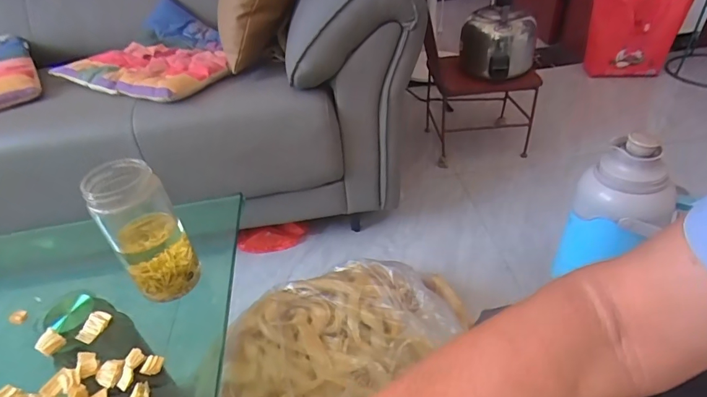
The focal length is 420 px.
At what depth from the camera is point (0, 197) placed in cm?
88.9

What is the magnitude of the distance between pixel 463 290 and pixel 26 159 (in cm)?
99.8

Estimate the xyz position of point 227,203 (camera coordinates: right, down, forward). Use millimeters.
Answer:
(-187, 8, 628)

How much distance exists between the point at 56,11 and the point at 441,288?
1.201 metres

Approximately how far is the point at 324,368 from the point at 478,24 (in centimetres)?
115.5

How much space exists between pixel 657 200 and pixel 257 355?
753 millimetres

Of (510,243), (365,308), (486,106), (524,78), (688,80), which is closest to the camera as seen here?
(365,308)

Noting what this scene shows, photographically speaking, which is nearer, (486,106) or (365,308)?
(365,308)

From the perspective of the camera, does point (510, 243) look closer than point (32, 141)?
No

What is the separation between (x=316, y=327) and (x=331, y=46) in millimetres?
564

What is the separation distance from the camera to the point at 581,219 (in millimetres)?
808

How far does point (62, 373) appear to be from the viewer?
405 mm

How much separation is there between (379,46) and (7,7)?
98.4 cm

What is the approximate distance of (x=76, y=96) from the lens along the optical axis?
930mm

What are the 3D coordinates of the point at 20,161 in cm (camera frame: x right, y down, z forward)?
(-68.1, -7.5, 86.3)

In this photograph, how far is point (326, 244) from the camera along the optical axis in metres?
1.157

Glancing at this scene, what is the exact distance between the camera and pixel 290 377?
72.3 cm

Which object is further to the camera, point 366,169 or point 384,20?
point 366,169

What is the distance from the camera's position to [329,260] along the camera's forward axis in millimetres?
1135

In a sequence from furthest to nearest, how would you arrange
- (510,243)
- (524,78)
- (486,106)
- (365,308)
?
(486,106)
(524,78)
(510,243)
(365,308)

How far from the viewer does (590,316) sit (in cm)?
26.9

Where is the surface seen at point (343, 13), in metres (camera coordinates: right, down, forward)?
(-0.020, -0.359, 0.816)

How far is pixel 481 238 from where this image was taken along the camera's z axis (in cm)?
117.6
